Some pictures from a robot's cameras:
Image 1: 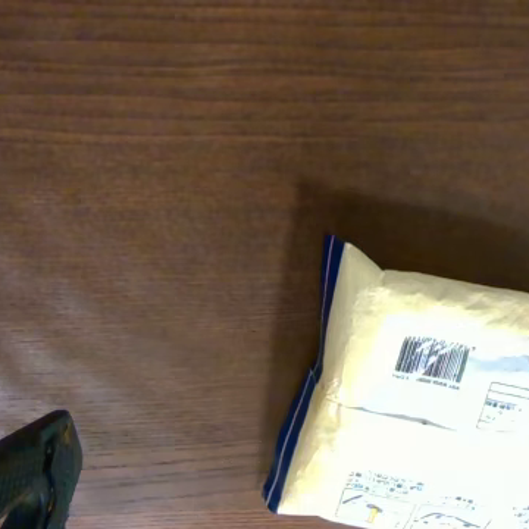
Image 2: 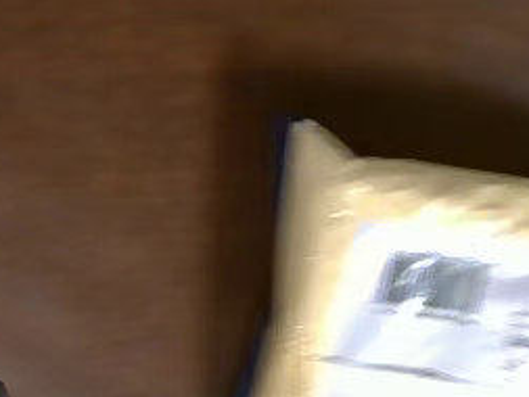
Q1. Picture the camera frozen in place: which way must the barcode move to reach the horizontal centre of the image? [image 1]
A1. left

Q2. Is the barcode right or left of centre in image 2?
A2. right

